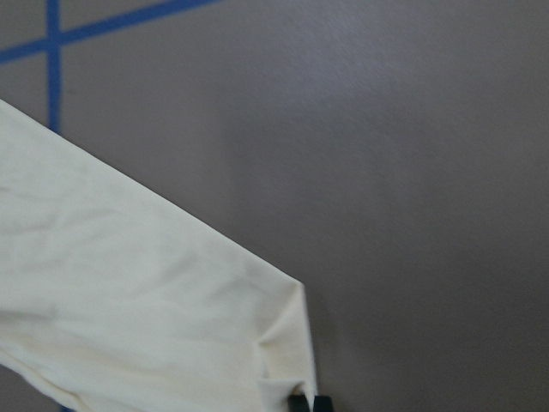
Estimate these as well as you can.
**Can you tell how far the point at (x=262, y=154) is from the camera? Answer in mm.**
about 208 millimeters

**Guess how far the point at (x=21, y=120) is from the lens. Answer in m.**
about 0.242 meters

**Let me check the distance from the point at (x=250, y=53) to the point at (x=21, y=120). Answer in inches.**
about 5.8 inches

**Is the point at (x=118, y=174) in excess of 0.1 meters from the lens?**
yes

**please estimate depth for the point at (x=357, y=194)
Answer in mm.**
about 194 millimeters

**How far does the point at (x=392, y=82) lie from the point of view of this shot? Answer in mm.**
about 201 millimeters

